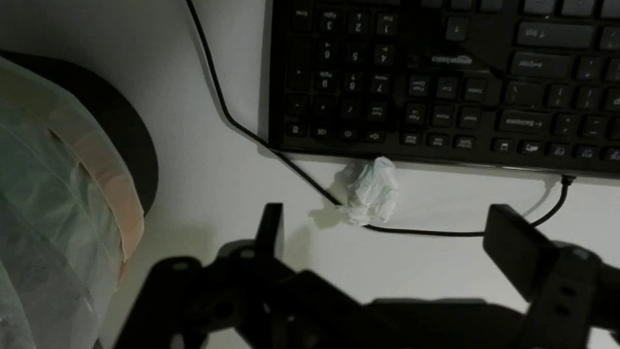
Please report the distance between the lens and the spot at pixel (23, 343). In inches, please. Looks like 5.2 in.
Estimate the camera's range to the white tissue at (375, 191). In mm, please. Close to 271 mm.
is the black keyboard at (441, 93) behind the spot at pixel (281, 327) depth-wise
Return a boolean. True
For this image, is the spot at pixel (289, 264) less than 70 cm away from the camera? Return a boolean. True
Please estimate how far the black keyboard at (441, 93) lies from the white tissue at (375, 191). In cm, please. About 8.1 cm, straight-line.
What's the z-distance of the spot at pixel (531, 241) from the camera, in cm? Close to 12.7 cm.
